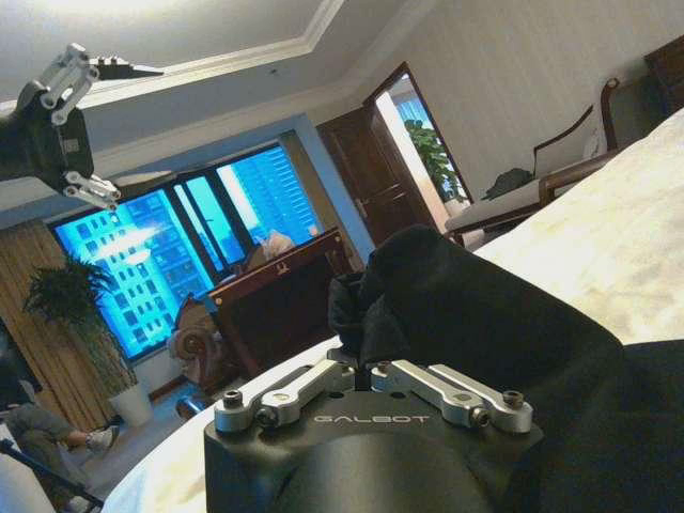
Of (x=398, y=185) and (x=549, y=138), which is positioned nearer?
(x=549, y=138)

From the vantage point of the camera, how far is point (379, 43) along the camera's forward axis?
4.45 metres

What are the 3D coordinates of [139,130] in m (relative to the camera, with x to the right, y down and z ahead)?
(-1.772, -1.159, 3.724)

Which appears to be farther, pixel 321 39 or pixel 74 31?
pixel 321 39

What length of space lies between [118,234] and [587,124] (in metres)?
4.30

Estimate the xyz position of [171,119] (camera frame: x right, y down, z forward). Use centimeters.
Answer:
(-152.2, -129.6, 382.2)

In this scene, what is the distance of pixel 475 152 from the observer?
13.929ft

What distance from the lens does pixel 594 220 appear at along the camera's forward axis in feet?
1.99

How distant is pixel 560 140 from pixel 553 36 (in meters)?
0.80

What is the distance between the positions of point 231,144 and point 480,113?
259.4 cm

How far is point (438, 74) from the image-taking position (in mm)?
4198

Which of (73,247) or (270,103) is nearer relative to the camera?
(73,247)

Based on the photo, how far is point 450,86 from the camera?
4137 millimetres

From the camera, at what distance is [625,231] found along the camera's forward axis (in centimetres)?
48.7

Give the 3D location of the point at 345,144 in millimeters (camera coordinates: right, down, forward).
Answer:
(105, -1404, 5094)

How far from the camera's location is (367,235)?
16.654 ft

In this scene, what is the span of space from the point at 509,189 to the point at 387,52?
6.961ft

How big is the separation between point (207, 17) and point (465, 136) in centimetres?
263.4

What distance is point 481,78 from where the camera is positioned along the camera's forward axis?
3.84 meters

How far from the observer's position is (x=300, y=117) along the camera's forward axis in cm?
492.9

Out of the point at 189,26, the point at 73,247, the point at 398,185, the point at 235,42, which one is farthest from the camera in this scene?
the point at 398,185

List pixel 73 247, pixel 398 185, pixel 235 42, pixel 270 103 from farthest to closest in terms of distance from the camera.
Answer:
1. pixel 398 185
2. pixel 270 103
3. pixel 73 247
4. pixel 235 42

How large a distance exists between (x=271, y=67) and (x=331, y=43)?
64.3 centimetres
